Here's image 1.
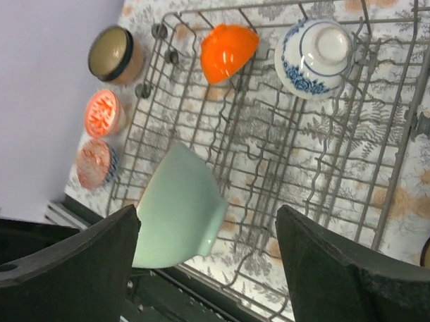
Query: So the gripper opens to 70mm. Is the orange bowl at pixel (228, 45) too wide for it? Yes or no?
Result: yes
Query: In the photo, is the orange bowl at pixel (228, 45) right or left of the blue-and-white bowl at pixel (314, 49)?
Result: left
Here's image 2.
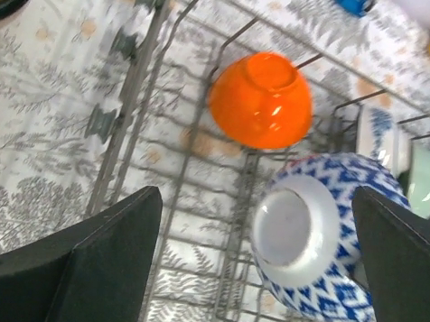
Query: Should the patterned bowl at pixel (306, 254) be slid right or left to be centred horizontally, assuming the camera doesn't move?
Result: left
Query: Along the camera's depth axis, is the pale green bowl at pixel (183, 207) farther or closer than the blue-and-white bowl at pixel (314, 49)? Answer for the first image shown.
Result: closer
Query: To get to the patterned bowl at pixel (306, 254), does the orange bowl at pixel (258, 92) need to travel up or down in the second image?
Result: down
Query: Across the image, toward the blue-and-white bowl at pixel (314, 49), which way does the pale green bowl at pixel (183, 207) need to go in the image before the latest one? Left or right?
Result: right
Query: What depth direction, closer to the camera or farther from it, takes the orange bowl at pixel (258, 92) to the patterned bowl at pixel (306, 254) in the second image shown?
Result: closer
